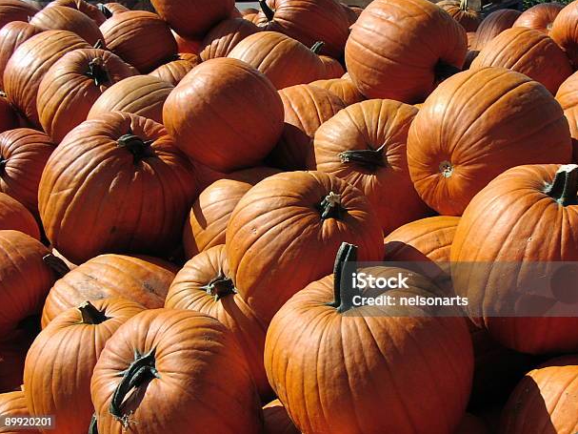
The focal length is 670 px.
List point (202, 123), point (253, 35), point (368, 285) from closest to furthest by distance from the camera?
point (368, 285)
point (202, 123)
point (253, 35)

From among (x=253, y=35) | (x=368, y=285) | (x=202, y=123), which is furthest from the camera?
(x=253, y=35)

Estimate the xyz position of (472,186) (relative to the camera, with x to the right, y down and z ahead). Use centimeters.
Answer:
(74, -12, 273)

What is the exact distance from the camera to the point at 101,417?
2143 millimetres

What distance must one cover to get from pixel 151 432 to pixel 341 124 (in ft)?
5.67

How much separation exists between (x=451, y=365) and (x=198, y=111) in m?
1.86

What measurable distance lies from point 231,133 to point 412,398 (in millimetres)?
1791

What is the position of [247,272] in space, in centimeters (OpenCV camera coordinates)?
(-16, 21, 253)

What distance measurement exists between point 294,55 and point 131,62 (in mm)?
1487

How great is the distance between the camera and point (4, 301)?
3211 mm

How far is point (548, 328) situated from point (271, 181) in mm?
1129

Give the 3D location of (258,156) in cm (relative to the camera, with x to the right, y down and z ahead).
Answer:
(-16, -31, 352)

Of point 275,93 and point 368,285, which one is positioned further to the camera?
point 275,93

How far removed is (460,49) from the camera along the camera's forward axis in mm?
3876

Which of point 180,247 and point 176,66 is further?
point 176,66

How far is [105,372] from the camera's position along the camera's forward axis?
217cm

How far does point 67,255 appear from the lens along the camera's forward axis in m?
3.51

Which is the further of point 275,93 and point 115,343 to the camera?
point 275,93

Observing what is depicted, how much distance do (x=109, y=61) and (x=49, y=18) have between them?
124cm

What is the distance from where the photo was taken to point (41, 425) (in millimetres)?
2563

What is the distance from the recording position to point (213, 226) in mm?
3154

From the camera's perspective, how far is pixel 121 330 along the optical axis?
7.47ft

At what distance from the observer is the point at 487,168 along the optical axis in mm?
2666
